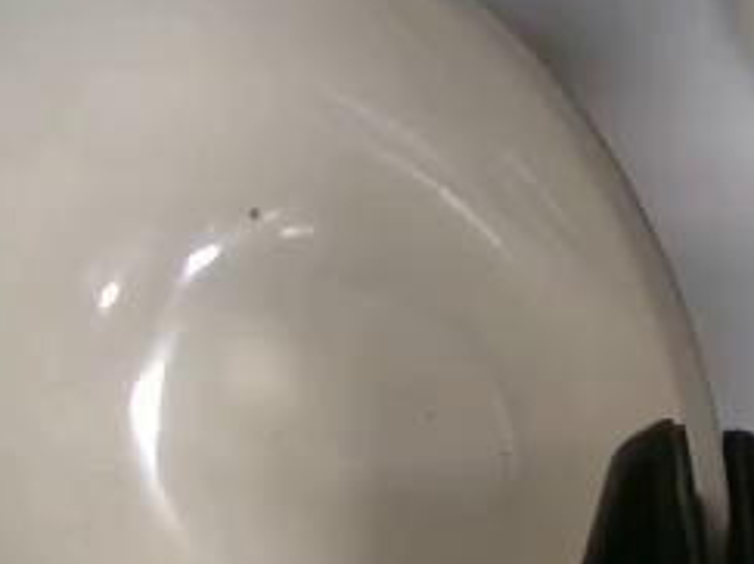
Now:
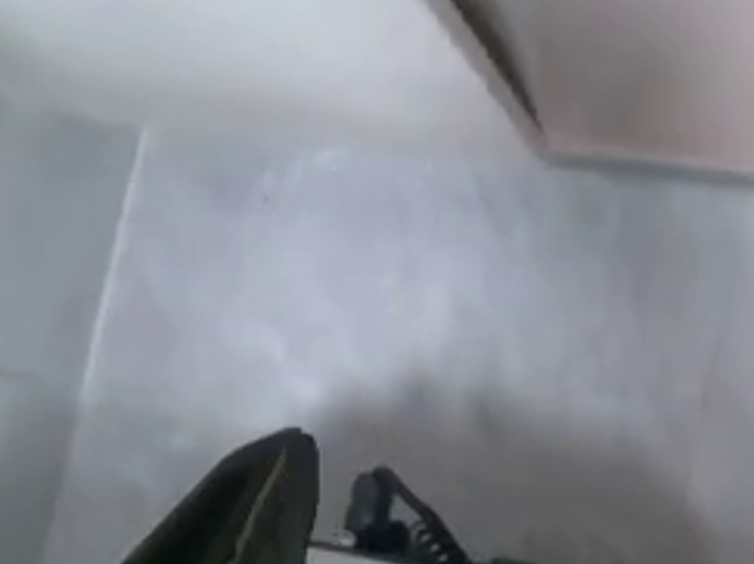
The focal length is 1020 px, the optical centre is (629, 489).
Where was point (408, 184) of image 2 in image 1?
hidden
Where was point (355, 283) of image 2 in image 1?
out of view
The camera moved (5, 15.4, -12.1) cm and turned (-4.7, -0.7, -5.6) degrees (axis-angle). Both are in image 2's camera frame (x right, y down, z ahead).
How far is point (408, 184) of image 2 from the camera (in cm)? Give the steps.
Match in image 1: hidden, so can't triangulate
Depth by eye ≈ 85.6 cm
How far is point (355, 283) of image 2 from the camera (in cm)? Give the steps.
Match in image 1: out of view, so can't triangulate
Depth by eye ≈ 86.0 cm
